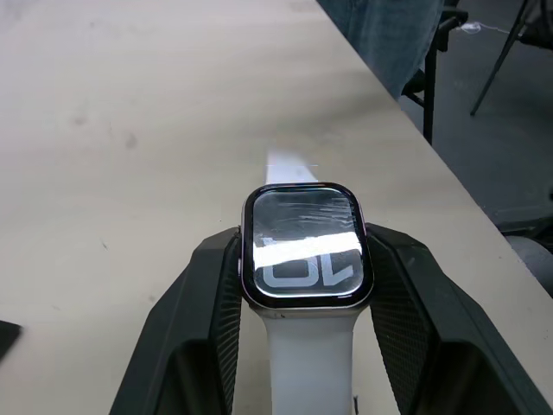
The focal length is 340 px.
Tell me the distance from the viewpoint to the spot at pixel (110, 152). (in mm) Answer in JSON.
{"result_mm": 240}
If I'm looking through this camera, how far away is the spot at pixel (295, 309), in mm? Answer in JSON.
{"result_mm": 79}
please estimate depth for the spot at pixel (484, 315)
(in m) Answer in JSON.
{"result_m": 0.061}
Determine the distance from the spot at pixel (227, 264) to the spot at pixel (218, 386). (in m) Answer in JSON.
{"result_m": 0.026}
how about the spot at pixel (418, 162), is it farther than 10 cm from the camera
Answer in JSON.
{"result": true}
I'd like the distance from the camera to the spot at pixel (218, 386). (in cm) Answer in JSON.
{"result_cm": 6.4}
